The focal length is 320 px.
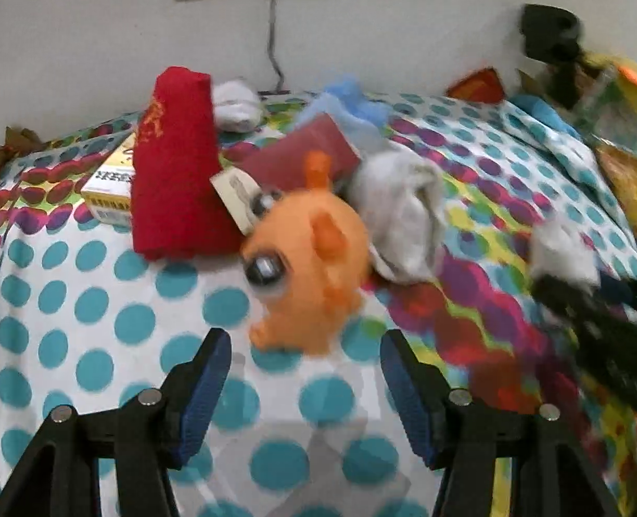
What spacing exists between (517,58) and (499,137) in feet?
0.494

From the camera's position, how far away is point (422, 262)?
0.161m

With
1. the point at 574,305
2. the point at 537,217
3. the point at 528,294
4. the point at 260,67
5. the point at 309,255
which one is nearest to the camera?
the point at 309,255

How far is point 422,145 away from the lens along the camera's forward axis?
259 mm

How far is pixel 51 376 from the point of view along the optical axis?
0.388 feet

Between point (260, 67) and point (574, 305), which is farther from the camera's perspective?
point (260, 67)

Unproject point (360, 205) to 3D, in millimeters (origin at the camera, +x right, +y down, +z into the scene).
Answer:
(20, -25, 150)

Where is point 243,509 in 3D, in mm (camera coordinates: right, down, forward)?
(-29, 104, 99)

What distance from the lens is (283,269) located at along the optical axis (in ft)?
0.322

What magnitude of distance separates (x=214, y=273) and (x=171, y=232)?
0.114 ft

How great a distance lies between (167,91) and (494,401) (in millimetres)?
228

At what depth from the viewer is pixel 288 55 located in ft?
0.897

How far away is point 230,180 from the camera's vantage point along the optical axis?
13.1 cm

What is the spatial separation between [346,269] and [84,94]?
13.40 inches

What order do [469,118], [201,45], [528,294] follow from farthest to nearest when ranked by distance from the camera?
1. [469,118]
2. [201,45]
3. [528,294]

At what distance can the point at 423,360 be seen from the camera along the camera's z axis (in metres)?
0.145

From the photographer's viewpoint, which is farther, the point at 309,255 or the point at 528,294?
the point at 528,294

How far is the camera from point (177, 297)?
0.158 metres

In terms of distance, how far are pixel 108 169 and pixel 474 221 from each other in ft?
0.840

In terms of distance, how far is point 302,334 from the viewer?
12.7 cm

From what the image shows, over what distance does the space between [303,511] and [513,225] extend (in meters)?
0.225

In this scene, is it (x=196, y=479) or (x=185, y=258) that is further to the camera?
(x=185, y=258)

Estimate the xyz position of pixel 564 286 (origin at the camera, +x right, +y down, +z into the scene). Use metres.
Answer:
(0.139, 0.017, 0.141)
